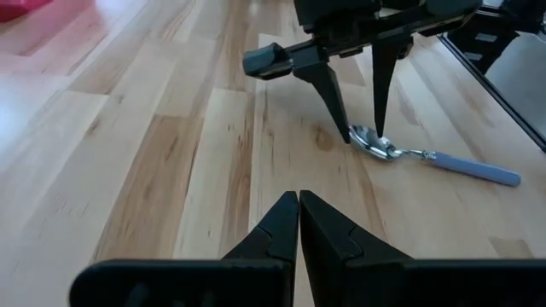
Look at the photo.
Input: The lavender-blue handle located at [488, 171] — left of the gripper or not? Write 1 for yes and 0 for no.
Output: 0
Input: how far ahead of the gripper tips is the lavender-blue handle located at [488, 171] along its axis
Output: 13.3 centimetres
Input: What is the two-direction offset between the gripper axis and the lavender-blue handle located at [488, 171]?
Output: right 18.4 centimetres, then down 4.3 centimetres
